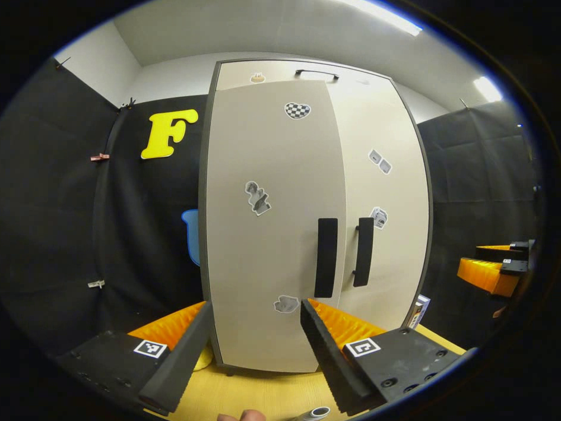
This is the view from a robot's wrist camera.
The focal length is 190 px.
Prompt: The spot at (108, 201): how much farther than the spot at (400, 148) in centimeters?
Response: 27.5 centimeters

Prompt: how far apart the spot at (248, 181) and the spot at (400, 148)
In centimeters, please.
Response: 36.8 centimeters

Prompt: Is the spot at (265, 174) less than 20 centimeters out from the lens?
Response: no

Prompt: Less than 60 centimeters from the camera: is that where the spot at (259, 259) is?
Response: yes

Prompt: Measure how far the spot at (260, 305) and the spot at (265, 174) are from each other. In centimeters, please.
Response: 27.4 centimeters

